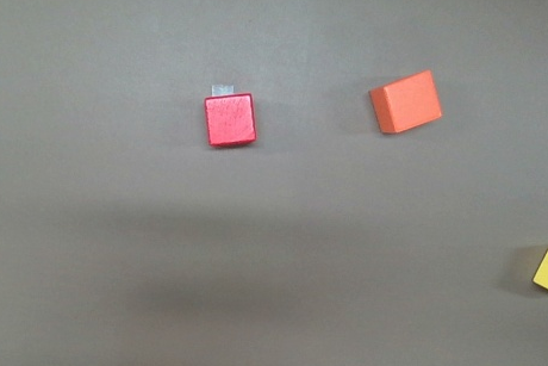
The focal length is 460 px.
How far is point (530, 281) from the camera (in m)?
0.552
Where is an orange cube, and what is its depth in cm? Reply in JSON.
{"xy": [404, 103], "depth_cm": 46.7}
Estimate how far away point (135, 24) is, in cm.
50.5
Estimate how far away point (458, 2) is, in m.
0.491
